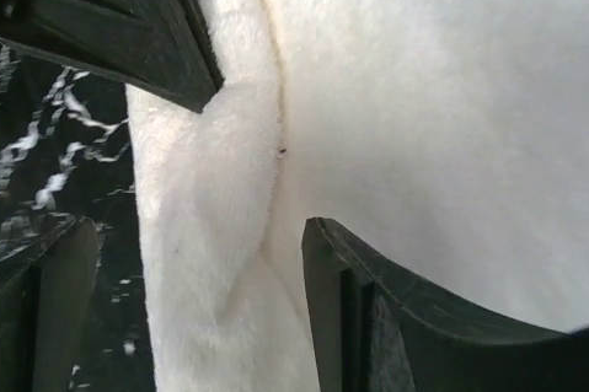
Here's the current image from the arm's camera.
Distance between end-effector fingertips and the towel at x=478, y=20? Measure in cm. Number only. 10.1
